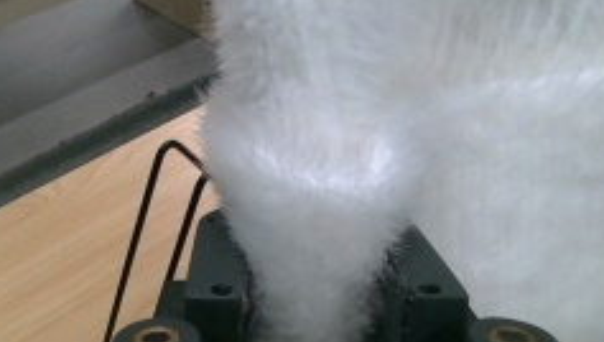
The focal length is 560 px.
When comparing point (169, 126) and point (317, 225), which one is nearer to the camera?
point (317, 225)

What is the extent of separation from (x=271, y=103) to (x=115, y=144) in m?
1.446

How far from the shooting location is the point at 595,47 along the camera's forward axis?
11.1cm

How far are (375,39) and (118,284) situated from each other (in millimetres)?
343

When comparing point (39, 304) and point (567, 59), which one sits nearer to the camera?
point (567, 59)

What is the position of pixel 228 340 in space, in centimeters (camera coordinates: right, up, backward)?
(-1.0, -2.4, -7.5)

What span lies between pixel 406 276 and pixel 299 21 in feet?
0.131

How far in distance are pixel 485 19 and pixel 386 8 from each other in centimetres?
2.2

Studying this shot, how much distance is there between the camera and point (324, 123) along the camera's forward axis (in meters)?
0.086

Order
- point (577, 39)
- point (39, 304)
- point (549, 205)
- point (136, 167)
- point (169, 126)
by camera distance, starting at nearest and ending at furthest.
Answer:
point (577, 39) < point (549, 205) < point (39, 304) < point (136, 167) < point (169, 126)

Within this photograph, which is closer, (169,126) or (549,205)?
(549,205)

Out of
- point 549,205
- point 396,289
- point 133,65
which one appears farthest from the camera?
point 133,65

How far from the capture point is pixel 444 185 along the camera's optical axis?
0.368ft

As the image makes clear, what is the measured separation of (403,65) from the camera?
0.093 meters

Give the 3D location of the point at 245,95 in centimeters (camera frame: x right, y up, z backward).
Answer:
(-0.9, 1.1, -8.5)

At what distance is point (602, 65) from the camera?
0.114 m

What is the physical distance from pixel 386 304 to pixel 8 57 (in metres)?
1.989

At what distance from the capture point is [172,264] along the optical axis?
1.281ft

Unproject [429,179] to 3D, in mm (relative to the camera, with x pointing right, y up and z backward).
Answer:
(23, -2, -106)

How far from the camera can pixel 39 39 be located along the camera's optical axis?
1856mm

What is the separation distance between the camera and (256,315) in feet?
0.292

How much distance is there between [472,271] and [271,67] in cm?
8.0

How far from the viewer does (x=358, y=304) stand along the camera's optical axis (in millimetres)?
90
